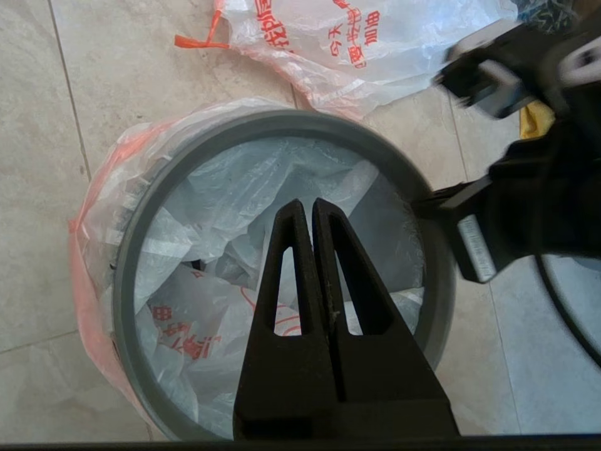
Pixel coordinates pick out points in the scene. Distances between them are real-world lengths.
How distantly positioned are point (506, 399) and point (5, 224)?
84.5 cm

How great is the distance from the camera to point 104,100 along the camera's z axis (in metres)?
0.510

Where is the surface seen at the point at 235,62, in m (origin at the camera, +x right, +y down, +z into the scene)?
(-0.096, -0.237, 0.587)

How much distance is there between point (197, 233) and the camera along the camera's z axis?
24.7 centimetres

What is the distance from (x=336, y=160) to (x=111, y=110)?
36.9cm

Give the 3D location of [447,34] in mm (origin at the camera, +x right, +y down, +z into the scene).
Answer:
(221, -290, 635)

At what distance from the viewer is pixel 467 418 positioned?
72.2cm

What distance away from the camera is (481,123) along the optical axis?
2.571ft

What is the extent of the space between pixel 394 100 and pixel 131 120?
1.392 feet

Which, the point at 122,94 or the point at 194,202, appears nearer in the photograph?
the point at 194,202

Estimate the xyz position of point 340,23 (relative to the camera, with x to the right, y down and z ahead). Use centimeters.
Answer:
(5.3, -27.6, 56.2)

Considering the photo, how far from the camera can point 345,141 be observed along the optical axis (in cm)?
27.0

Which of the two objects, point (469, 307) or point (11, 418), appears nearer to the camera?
point (11, 418)

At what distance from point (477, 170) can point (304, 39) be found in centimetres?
41.5

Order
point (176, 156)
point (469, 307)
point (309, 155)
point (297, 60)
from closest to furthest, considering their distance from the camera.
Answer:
point (176, 156), point (309, 155), point (297, 60), point (469, 307)

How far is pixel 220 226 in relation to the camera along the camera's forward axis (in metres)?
0.260

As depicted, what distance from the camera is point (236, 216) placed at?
265 mm

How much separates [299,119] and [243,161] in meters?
0.043

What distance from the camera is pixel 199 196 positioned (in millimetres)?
240

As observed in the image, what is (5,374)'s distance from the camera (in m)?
0.444

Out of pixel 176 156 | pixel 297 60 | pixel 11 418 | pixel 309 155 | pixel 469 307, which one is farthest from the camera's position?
pixel 469 307

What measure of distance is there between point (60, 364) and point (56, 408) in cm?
5.3

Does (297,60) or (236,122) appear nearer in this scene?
(236,122)
